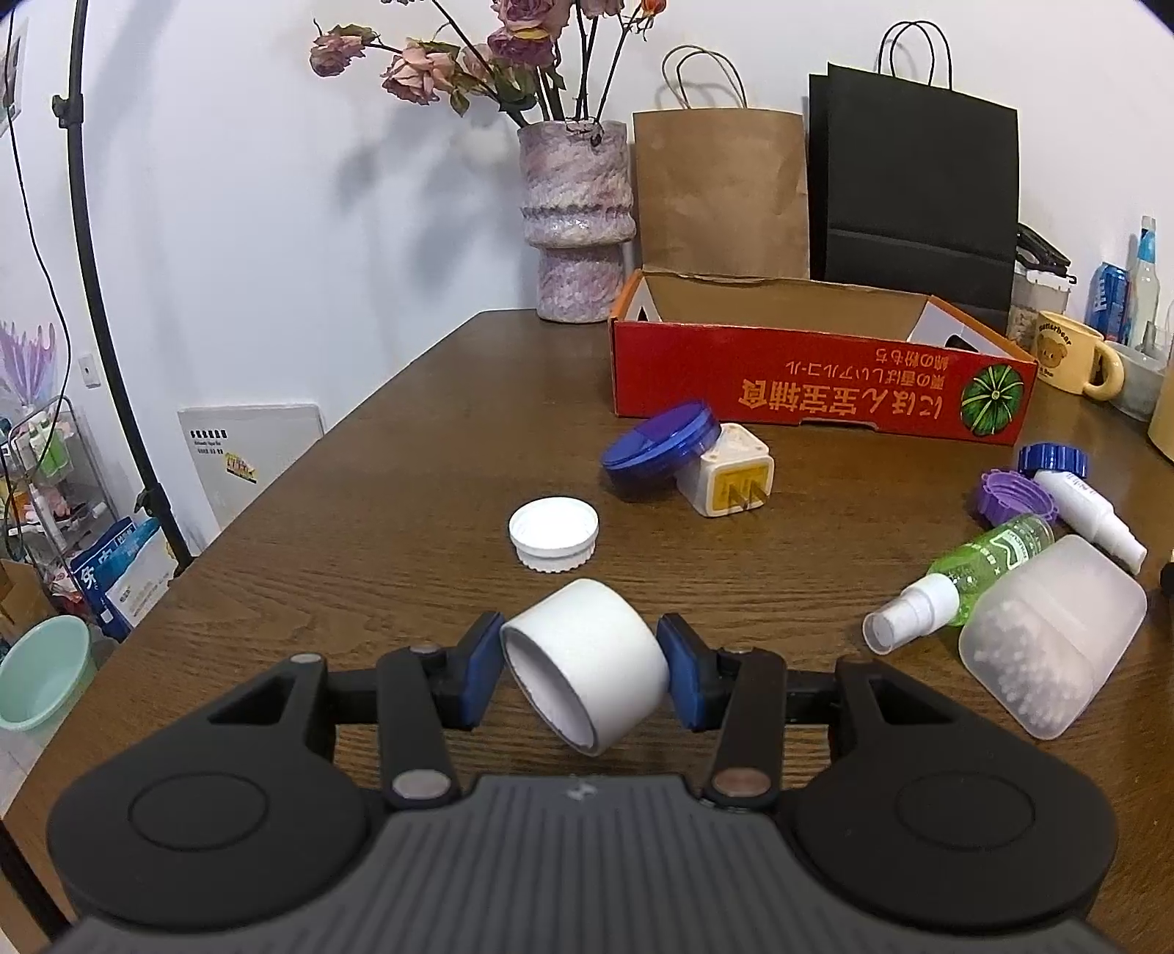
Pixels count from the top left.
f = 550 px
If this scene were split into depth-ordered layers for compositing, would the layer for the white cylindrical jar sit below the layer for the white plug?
No
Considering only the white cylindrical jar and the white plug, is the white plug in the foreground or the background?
The background
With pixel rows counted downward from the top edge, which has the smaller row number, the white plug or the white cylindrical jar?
The white plug
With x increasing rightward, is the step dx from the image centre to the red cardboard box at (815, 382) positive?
Yes
